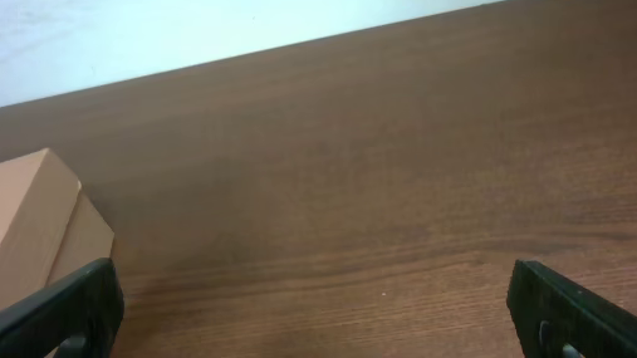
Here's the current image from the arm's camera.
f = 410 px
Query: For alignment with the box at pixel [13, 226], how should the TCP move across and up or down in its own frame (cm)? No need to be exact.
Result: 18 cm to the left, 8 cm down
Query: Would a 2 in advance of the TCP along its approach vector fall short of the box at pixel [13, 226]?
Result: Yes
